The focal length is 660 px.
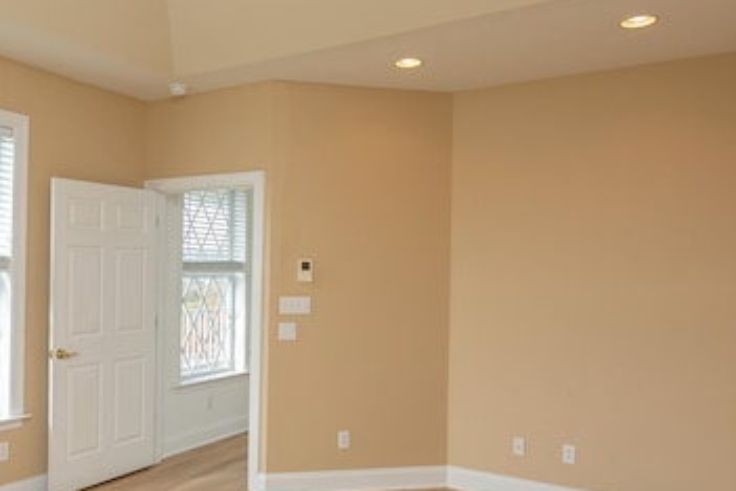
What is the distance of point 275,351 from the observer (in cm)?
411

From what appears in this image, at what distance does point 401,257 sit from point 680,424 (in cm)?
182

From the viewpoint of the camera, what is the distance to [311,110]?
4237 mm

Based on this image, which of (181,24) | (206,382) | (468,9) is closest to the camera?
(468,9)

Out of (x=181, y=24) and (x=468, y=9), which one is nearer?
(x=468, y=9)

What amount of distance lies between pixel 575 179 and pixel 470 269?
2.75ft

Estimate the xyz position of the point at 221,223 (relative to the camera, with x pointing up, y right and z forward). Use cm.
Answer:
(20, -132, 577)

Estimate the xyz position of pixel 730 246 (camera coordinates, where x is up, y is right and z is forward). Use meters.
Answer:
(-0.02, 1.87, 3.79)

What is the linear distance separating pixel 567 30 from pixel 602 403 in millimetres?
2093

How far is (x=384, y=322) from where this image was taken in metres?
4.35

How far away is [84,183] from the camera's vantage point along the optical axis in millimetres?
3945

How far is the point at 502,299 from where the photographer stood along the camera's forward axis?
4.36 meters

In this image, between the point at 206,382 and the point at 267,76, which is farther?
the point at 206,382

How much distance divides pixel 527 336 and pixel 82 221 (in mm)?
2880

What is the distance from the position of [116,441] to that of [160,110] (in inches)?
91.6

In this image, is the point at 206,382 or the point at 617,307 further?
the point at 206,382

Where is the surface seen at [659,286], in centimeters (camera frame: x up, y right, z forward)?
(-24, 159, 393)

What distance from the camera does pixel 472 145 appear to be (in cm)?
449

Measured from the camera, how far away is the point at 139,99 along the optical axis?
14.9ft

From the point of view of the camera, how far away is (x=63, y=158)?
3954 millimetres

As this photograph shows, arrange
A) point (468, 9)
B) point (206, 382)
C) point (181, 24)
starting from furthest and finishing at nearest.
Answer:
point (206, 382), point (181, 24), point (468, 9)

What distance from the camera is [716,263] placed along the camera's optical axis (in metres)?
3.81

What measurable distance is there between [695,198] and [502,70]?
4.14ft
